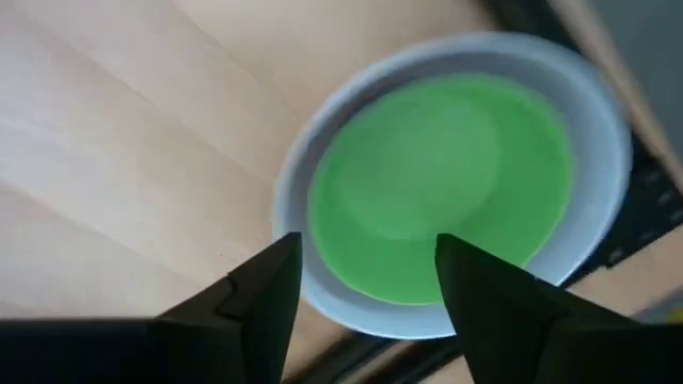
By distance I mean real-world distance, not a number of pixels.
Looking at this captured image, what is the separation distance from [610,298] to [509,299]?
0.311 meters

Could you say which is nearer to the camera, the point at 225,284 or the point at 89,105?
the point at 225,284

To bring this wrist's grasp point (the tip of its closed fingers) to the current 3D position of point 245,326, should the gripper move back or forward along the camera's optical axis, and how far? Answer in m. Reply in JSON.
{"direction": "back", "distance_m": 0.050}

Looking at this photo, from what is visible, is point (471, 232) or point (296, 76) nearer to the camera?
point (296, 76)

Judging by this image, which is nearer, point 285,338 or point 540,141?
point 285,338

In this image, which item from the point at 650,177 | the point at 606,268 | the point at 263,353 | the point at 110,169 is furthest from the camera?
the point at 606,268

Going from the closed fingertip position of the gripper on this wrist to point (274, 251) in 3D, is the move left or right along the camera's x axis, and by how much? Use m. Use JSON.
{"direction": "left", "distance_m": 0.027}

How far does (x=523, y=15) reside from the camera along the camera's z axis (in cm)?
17.0

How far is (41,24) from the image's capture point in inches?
6.43

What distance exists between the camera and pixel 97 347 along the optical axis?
33mm

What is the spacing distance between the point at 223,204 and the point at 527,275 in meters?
0.185

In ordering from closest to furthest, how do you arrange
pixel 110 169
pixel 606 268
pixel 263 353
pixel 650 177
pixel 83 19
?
pixel 263 353 < pixel 83 19 < pixel 110 169 < pixel 650 177 < pixel 606 268

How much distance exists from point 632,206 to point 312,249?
0.719ft

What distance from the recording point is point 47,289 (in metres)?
0.239

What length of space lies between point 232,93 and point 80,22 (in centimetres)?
7.5

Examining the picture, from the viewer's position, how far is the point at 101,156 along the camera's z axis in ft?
0.647

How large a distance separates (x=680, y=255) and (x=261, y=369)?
0.359 m

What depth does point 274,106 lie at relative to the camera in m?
0.193

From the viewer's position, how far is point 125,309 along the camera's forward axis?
0.256 m

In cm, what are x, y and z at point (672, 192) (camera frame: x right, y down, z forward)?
(22.3, 0.0, 23.0)

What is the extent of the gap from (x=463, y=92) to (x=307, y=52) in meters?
0.082

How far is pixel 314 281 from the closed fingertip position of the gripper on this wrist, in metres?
0.078

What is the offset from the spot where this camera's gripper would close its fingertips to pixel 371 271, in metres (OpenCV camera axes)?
(0.007, 0.026, 0.084)

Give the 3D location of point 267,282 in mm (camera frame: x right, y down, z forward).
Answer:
(-15, 18, 71)

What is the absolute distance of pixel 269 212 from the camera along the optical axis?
0.227 m

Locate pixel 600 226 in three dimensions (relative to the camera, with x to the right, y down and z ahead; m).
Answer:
(0.136, 0.018, 0.179)

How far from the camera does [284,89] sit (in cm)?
18.9
